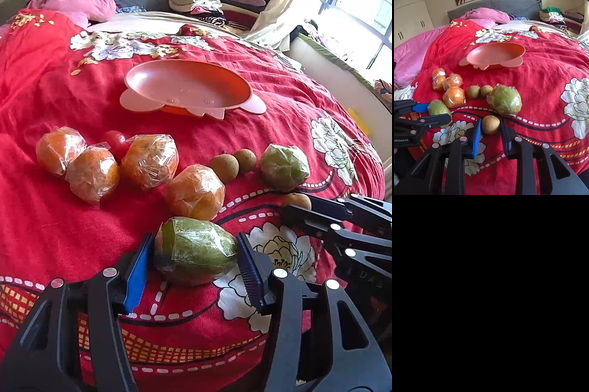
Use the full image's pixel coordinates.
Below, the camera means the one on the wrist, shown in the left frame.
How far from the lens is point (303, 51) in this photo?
118.5 centimetres

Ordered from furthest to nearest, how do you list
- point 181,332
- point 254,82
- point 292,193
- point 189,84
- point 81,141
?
point 254,82, point 189,84, point 292,193, point 81,141, point 181,332

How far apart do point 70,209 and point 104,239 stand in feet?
0.107

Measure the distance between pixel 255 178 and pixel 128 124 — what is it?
0.421 feet

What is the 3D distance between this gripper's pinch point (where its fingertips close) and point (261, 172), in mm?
89

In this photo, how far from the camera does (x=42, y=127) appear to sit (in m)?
0.134

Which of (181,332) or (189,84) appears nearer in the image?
(181,332)

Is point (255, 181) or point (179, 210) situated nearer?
point (179, 210)

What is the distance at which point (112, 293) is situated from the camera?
6.4cm

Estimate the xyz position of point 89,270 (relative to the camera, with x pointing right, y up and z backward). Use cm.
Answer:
(-6.3, -4.5, -9.1)

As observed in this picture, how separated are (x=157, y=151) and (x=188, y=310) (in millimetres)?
105

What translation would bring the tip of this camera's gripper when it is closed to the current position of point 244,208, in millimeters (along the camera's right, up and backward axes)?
(42, 22, -18)

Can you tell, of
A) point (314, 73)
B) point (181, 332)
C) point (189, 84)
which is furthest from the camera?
point (314, 73)

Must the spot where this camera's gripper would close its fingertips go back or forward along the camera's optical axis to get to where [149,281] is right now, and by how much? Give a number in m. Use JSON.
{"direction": "back", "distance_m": 0.030}

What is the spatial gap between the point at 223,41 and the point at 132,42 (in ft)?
0.902

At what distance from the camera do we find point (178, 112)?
0.159m

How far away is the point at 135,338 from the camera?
0.082 meters

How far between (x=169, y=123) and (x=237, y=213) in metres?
0.103

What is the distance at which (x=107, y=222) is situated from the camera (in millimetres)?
111

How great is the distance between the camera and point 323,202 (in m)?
0.140

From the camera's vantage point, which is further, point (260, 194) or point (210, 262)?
point (260, 194)

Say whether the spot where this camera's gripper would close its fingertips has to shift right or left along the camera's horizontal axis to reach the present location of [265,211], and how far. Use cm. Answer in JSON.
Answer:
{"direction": "right", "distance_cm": 6.1}

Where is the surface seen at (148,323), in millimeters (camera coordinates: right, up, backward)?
(-27, -75, -87)

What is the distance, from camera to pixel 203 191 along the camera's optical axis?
11.7 centimetres

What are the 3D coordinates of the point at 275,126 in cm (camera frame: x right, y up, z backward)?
(9.8, 8.5, -20.3)

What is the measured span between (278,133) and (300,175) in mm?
78

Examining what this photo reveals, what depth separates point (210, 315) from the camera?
10.0 cm
